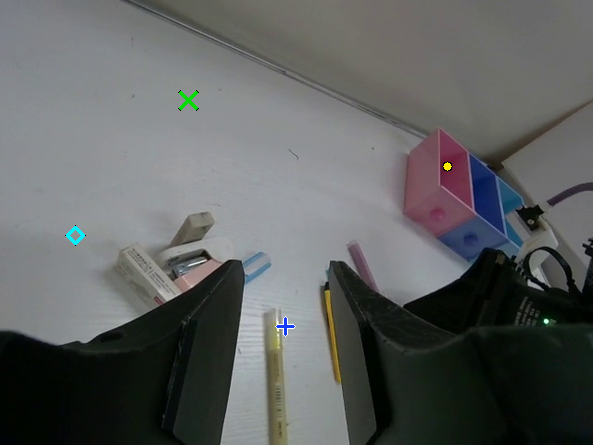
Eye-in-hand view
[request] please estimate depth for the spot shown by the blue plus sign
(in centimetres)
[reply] 35.0 cm
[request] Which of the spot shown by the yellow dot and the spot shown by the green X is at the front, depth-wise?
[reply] the spot shown by the green X
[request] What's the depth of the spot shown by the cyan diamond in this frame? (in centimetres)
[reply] 28.6 cm
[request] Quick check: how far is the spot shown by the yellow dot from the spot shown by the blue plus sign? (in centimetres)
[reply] 46.2 cm
